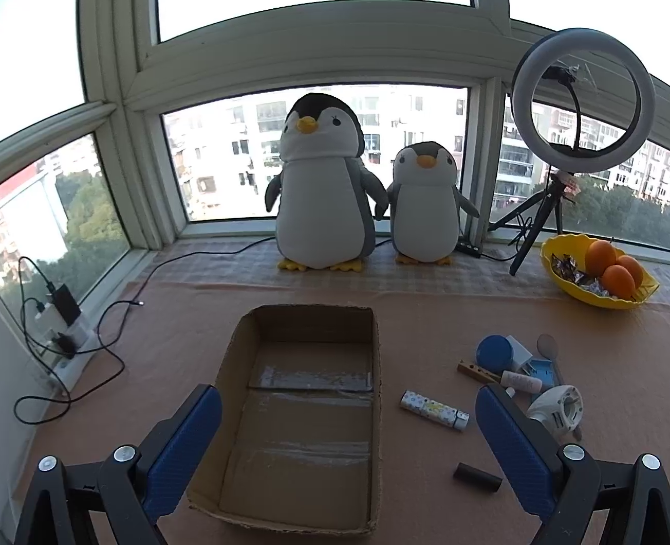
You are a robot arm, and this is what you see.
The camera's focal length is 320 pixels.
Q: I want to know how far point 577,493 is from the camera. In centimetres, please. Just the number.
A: 4.3
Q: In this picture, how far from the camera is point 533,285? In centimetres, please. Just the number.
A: 48.7
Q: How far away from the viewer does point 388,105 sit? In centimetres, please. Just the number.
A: 51.6
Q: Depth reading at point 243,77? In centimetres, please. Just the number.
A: 46.5
